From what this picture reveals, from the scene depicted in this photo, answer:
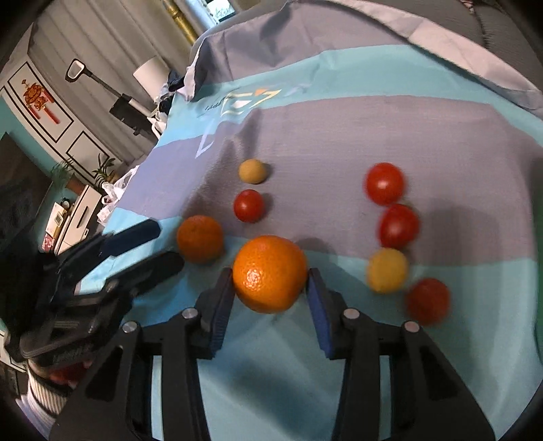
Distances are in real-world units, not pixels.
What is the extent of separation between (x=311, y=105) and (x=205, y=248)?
0.602ft

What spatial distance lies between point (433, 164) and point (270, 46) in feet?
1.370

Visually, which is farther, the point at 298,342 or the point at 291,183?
the point at 291,183

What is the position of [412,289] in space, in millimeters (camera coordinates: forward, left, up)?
(93, -78, -38)

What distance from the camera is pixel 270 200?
0.625 ft

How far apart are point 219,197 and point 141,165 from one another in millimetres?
351

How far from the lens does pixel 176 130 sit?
40.7cm

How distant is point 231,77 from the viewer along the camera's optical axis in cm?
43.5

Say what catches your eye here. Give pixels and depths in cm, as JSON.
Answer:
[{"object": "yellow fruit", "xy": [388, 270], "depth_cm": 10.1}]

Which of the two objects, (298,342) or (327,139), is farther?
(327,139)

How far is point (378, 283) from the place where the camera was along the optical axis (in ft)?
0.342

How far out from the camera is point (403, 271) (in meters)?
0.097

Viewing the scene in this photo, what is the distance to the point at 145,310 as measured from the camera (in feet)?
0.483

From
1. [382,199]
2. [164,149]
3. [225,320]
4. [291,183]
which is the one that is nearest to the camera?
[225,320]

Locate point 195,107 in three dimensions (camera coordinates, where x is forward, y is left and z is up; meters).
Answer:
(0.410, 0.179, 0.269)

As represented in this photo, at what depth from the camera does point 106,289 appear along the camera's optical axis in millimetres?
80

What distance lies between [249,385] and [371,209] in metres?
0.149

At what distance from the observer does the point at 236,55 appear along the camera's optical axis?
0.379m
